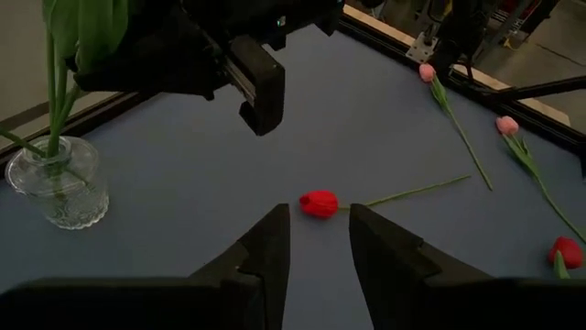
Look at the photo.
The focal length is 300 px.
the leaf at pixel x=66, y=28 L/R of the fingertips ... left
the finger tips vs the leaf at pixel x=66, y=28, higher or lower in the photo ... lower
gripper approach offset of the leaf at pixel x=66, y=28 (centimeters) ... 8.7
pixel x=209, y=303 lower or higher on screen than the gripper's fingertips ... lower
